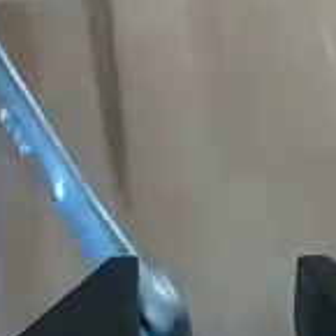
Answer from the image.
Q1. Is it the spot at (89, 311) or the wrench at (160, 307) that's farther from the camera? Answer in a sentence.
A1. Between the spot at (89, 311) and the wrench at (160, 307), the greater distance from the camera belongs to the wrench at (160, 307).

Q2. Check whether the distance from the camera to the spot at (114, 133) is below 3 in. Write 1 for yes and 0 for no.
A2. 0

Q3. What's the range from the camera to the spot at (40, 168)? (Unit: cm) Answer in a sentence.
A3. The spot at (40, 168) has a depth from the camera of 14.2 cm.

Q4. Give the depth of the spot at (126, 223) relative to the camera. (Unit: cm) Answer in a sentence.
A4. Looking through the camera, the spot at (126, 223) is about 13.8 cm away.

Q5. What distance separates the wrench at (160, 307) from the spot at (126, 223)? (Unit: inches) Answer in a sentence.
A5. The wrench at (160, 307) and the spot at (126, 223) sit about 0.7 in from each other.

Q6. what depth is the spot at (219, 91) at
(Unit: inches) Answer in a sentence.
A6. The camera sees the spot at (219, 91) at a depth of 5.8 in.

